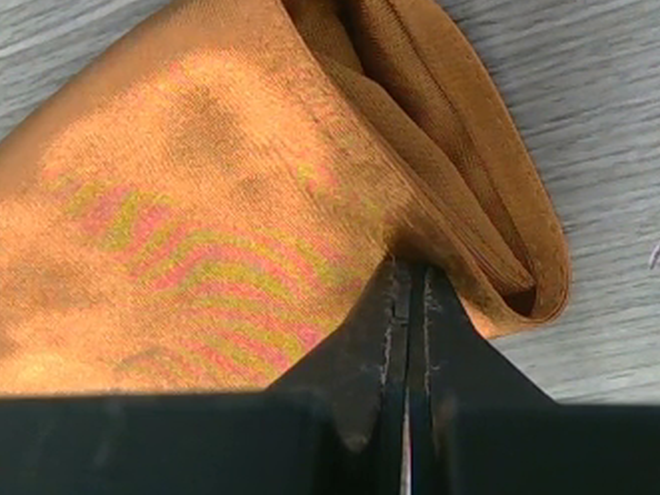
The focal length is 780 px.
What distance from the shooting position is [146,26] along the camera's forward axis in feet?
0.467

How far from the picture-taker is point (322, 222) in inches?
5.67

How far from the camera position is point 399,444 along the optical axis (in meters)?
0.076

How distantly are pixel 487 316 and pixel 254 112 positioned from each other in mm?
55

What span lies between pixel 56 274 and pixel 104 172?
2.8 centimetres

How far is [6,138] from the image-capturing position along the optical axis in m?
0.171

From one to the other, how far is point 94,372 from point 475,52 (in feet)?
0.354

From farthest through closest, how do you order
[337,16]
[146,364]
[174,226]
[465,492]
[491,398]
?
[146,364] > [174,226] > [337,16] > [491,398] > [465,492]

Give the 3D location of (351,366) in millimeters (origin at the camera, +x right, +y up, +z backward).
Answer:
(3, -14, -96)

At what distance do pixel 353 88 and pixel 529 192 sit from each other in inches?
1.45

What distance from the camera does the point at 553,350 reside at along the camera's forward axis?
6.06 inches

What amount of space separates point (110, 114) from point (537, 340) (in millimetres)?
92

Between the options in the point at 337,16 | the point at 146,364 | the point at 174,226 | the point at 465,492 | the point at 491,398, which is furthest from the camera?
the point at 146,364

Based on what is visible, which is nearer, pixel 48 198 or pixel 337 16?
pixel 337 16

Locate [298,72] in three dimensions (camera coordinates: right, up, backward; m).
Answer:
(-0.005, 0.028, -0.125)

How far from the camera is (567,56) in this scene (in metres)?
0.130

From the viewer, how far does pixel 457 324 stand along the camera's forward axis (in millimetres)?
112

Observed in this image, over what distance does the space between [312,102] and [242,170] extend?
2.2 cm

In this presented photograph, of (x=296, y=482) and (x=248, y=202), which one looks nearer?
(x=296, y=482)

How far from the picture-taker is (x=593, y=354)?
0.151m

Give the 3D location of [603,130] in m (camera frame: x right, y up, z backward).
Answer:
(0.048, 0.021, -0.133)

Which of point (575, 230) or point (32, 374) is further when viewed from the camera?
point (32, 374)

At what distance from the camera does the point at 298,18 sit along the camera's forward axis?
12.9 cm
